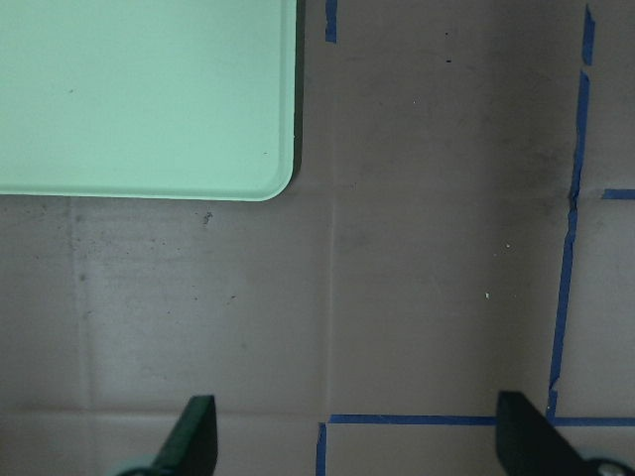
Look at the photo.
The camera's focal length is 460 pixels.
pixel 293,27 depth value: 41 centimetres
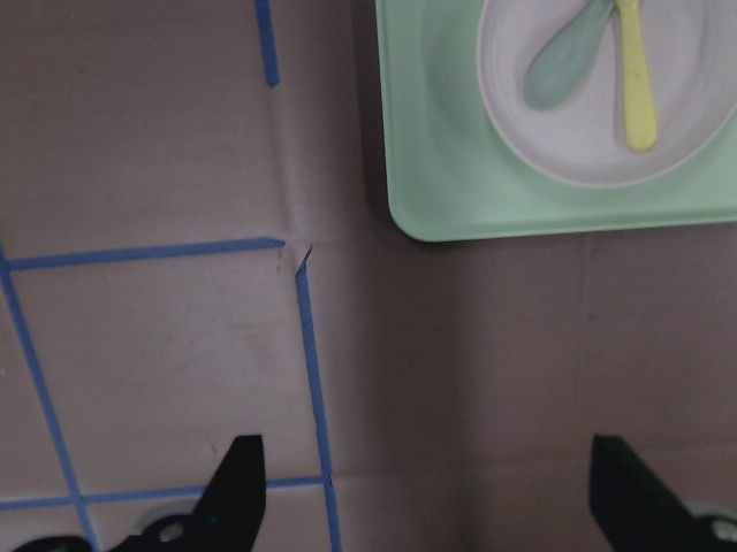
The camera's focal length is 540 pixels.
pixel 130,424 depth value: 49 centimetres
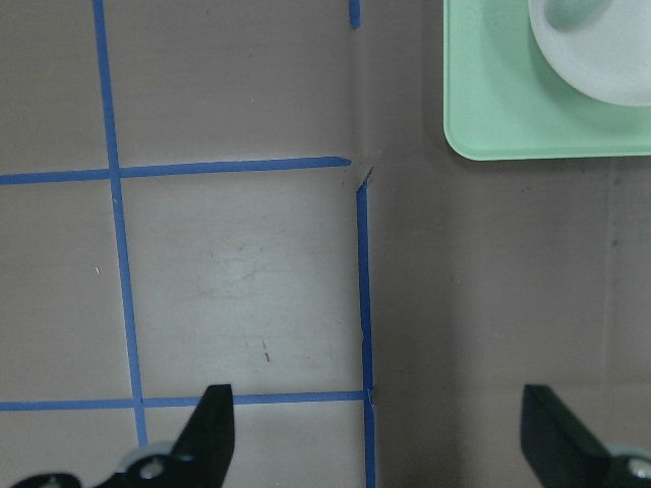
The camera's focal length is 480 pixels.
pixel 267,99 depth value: 46 centimetres
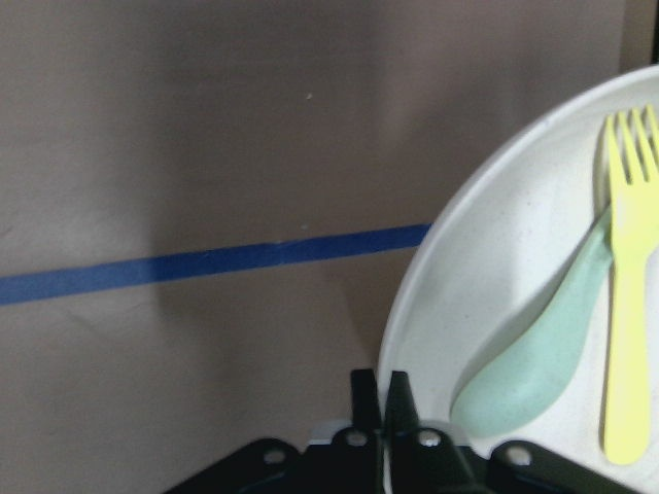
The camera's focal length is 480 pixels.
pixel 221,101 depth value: 19 centimetres
